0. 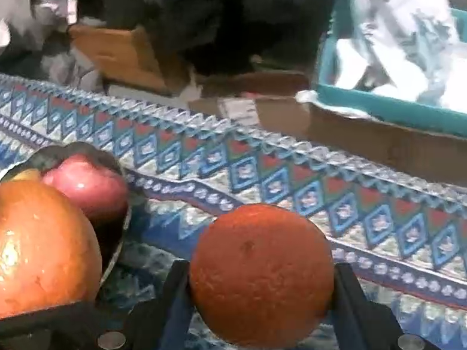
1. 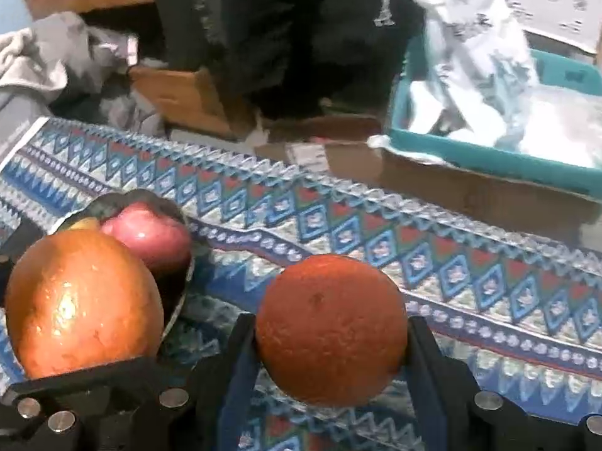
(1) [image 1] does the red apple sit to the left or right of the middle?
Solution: Left.
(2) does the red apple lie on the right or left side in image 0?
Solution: Left.
